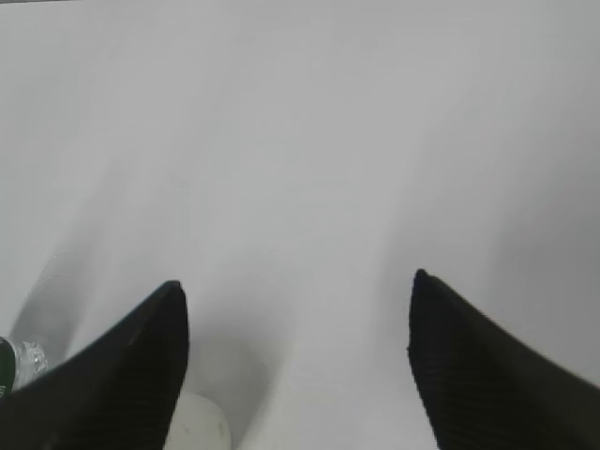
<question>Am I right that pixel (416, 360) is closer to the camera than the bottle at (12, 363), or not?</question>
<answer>Yes.</answer>
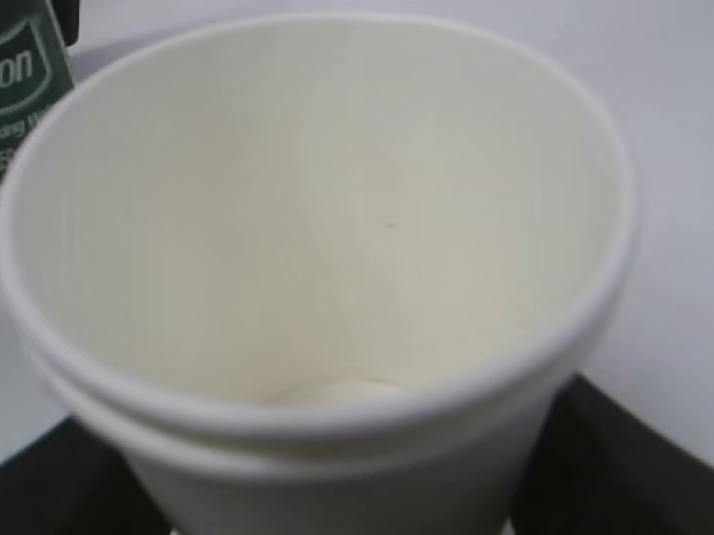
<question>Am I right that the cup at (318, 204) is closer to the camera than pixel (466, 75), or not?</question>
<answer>No.</answer>
